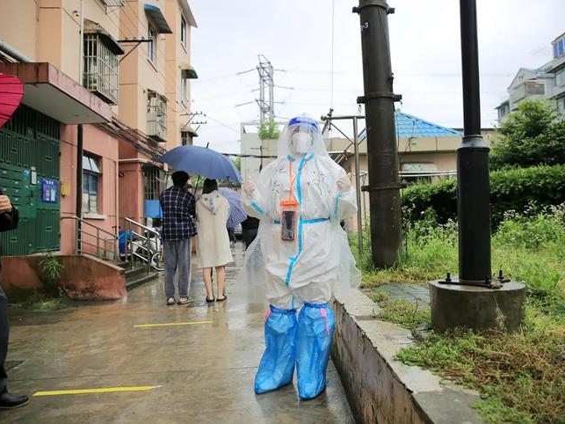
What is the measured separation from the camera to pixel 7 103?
274 cm

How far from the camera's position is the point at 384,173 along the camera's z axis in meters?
5.12

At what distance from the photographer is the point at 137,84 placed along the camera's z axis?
13896mm

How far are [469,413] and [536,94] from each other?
54.9 m

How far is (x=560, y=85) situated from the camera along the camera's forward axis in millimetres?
39210

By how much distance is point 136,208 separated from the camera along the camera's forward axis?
14.0 m

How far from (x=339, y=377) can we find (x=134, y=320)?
2.91 m

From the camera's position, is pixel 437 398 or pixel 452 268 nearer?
pixel 437 398

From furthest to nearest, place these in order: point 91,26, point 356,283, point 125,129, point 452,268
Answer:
point 125,129, point 91,26, point 452,268, point 356,283

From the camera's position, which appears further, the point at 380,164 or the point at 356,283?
the point at 380,164

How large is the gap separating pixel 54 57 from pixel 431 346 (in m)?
8.53

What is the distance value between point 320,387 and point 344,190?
1292 millimetres

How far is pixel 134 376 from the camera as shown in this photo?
341cm

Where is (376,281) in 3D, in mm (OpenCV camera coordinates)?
(932, 684, 4486)

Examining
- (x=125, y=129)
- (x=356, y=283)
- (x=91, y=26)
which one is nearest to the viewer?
(x=356, y=283)

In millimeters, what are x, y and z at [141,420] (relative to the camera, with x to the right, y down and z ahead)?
(-833, 1224, 2668)

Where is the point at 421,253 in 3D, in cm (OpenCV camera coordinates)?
(168, 50, 546)

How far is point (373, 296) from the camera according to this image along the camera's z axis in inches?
143

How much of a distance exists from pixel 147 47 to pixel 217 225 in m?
11.4

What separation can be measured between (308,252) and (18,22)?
287 inches

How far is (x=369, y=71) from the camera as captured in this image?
5169mm

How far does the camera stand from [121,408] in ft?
9.29

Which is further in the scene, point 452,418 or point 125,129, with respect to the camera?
point 125,129
